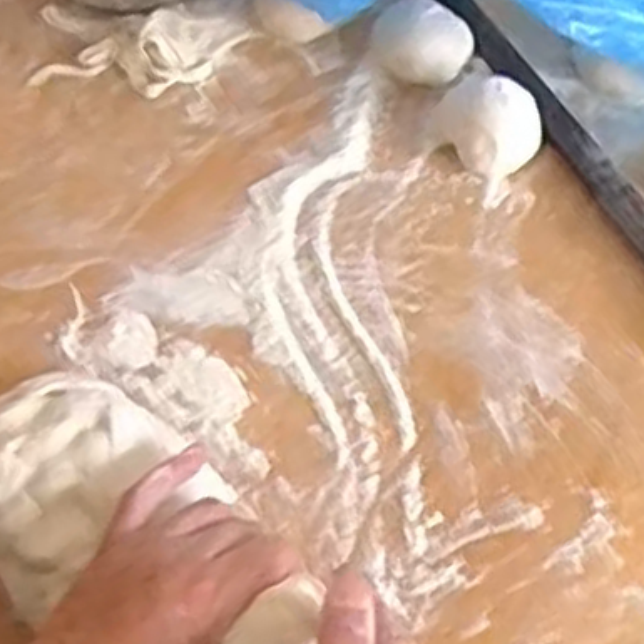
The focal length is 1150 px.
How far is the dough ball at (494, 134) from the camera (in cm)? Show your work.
Edge pixels: (453, 85), (528, 164)
True size ≈ 6.7 cm
Apparent size = √((528 - 453)² + (164 - 85)²) = 109 px
Depth = focal length × true size / apparent size = 1150 × 6.7 / 109 = 70.7 cm
